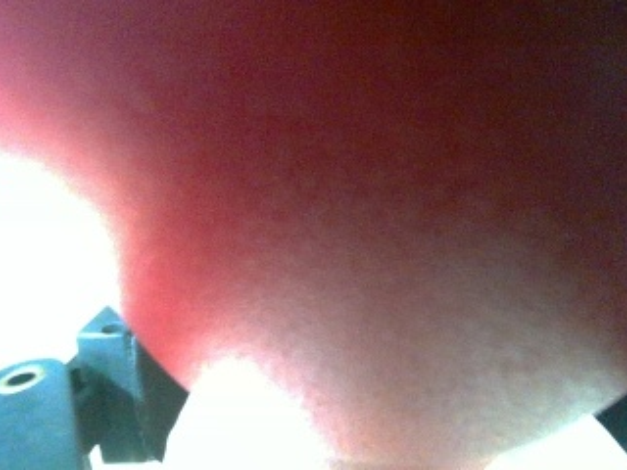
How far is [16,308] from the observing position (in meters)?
0.210

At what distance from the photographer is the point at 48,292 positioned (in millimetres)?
215

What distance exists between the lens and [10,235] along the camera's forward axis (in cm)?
24.5

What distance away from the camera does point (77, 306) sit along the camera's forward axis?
8.16 inches

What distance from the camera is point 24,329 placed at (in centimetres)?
20.1

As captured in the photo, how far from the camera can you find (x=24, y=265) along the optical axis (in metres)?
0.229
